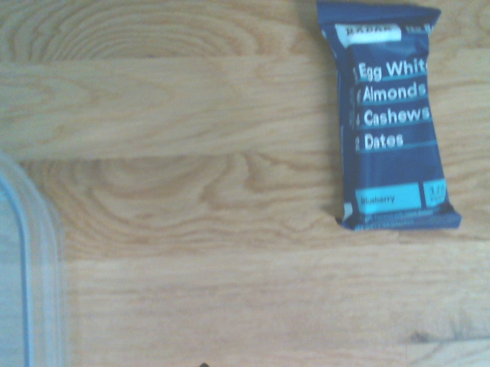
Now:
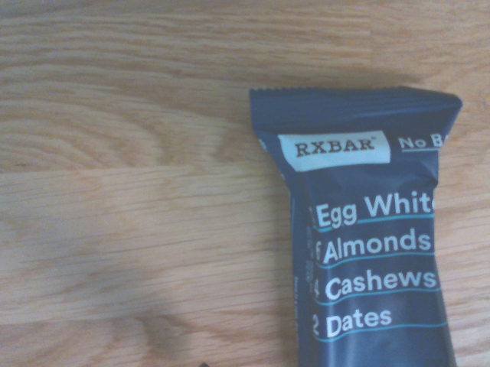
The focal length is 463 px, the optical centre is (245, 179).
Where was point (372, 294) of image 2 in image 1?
[391, 126]
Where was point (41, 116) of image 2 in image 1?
[183, 23]
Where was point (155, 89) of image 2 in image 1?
[253, 7]
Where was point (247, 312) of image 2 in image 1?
[311, 150]
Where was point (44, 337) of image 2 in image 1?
[184, 163]
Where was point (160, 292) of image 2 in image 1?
[256, 136]
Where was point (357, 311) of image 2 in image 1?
[382, 135]
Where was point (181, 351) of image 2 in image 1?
[269, 173]
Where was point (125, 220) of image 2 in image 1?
[235, 90]
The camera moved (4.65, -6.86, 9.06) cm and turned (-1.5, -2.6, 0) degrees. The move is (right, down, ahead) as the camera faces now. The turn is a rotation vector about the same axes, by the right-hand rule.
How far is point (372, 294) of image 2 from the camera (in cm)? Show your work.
In image 1: (391, 126)
Lens distortion: small
With the camera's turn undone = (391, 126) rotated by (1.5, 2.6, 0) degrees = (415, 113)
Shift in y = 113 − 294 = -181 px
Pixels from centre = 113 − 179 = -66 px
Depth = (focal length × move down − pixels from centre × move ahead) ÷ shift = (463 × (-6.86) − (-66) × 9.06) ÷ (-181) = (-3176.18 − (-597.96)) ÷ (-181) = -2578.22 ÷ (-181) = 14.2 cm
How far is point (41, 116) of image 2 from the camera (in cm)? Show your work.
In image 1: (183, 23)
Lens distortion: small
With the camera's turn undone = (183, 23) rotated by (1.5, 2.6, 0) degrees = (204, 10)
Shift in x = 204 − 41 = 163 px
Pixels from centre = 204 − 245 = -41 px
Depth = (focal length × move right − pixels from centre × move ahead) ÷ shift = (463 × 4.65 − (-41) × 9.06) ÷ 163 = (2152.95 − (-371.46)) ÷ 163 = 2524.41 ÷ 163 = 15.5 cm
